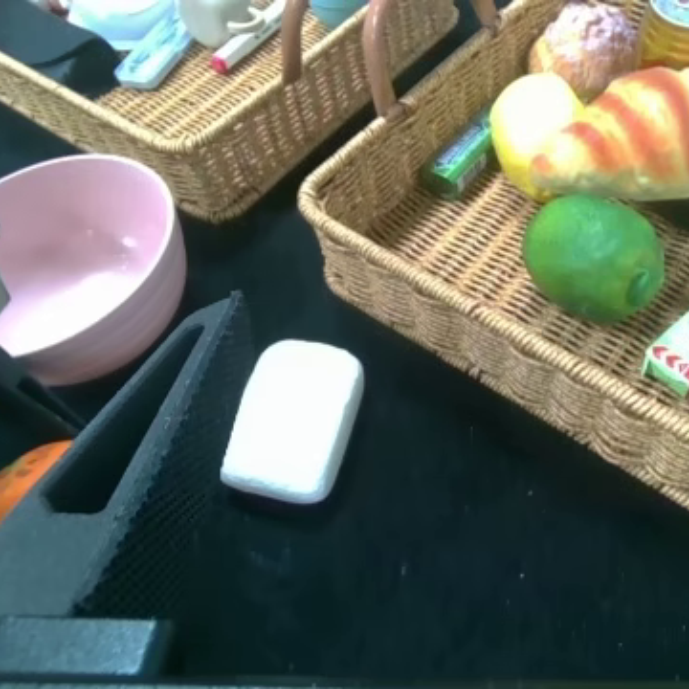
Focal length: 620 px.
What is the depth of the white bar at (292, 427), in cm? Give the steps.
Physical span: about 8.8 cm
Endpoints: (272, 498), (318, 342)
Span in pixels = sqrt((318 - 272)^2 + (498 - 342)^2) = 163 px
Depth = focal length * physical span / span in pixels = 620 * 8.8 / 163 = 33.5 cm
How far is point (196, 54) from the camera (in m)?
0.54
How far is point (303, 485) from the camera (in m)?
0.31
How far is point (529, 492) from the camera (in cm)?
31.6
